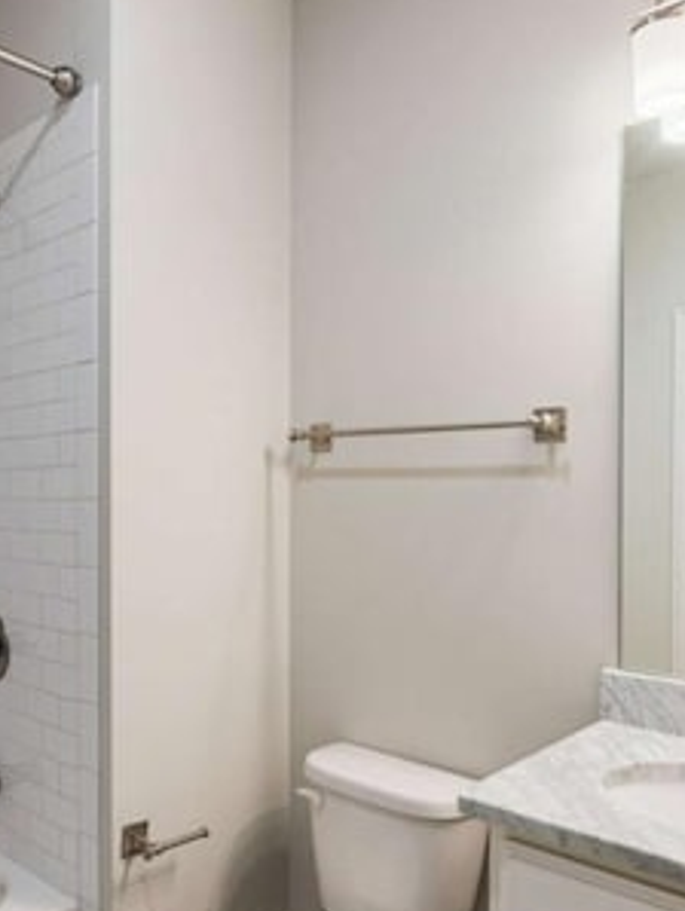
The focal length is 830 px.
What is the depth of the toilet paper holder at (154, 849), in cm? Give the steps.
Edges: (120, 843), (209, 836)
True span ~ 19.6 cm
Apparent span = sqrt((209 - 120)**2 + (843 - 836)**2) = 89 px
Distance from the camera = focal length * true span / apparent span = 830 * 19.6 / 89 = 182.8 cm
